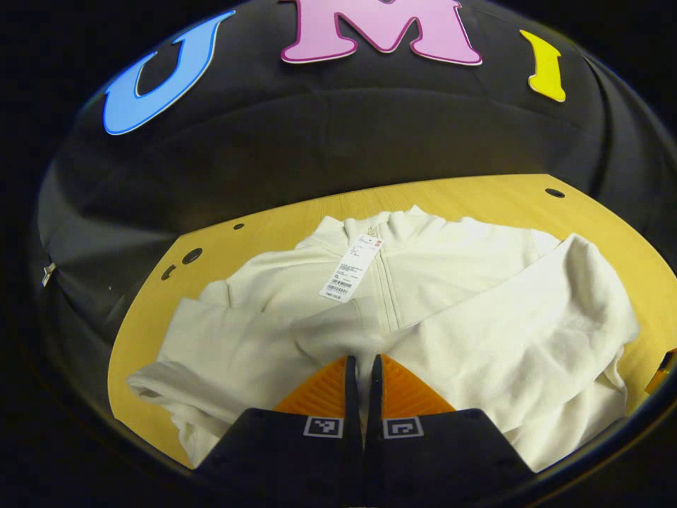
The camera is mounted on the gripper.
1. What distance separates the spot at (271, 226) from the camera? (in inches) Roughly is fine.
Approx. 17 in.
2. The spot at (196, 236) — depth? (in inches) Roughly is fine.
Approx. 20 in.
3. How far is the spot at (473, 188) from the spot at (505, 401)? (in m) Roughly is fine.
Approx. 0.44 m.
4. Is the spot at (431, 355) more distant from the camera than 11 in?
No.
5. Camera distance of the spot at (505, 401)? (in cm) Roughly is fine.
Approx. 9 cm.
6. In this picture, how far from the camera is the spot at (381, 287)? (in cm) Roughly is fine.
Approx. 23 cm.
